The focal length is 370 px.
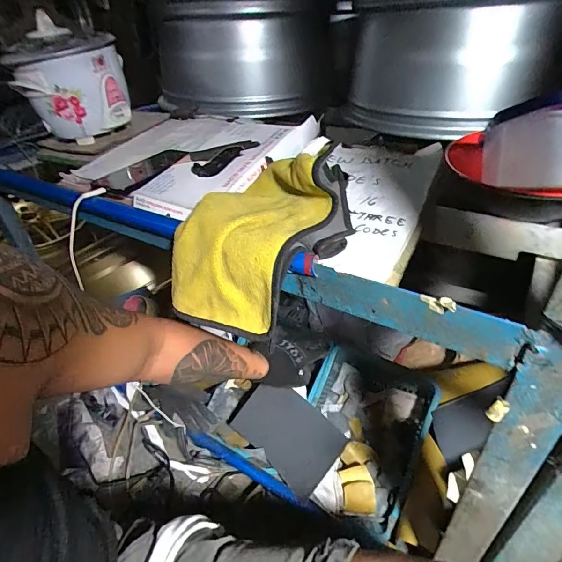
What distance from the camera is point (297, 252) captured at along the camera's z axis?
0.365 meters

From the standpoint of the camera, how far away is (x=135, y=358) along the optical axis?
388 millimetres

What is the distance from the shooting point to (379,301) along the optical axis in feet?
1.092

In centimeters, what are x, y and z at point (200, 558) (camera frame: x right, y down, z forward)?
(-8.6, 29.4, 39.4)

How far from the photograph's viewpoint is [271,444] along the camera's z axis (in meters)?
0.763

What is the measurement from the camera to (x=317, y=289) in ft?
1.212

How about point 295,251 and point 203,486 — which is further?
point 203,486

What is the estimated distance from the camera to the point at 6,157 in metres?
0.798

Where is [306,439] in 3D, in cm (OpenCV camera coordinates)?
(5.1, 31.5, 73.5)

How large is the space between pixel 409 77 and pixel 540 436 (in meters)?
0.620

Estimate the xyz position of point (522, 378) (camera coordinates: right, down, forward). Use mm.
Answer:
(191, 77, 294)

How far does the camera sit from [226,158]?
541 millimetres

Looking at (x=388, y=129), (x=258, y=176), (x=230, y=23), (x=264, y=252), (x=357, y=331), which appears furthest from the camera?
(x=357, y=331)

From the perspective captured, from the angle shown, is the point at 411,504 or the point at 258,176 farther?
the point at 411,504

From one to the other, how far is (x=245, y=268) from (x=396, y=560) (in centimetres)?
30.9

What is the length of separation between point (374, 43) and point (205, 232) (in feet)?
1.725

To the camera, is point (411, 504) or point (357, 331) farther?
point (357, 331)

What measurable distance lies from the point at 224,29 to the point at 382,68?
1.239 feet

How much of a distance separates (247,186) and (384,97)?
16.18 inches

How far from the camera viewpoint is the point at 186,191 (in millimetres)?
486

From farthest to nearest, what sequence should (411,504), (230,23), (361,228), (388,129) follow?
(230,23) > (388,129) > (411,504) > (361,228)

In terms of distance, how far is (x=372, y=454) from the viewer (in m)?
0.753

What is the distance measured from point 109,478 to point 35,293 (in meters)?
0.884
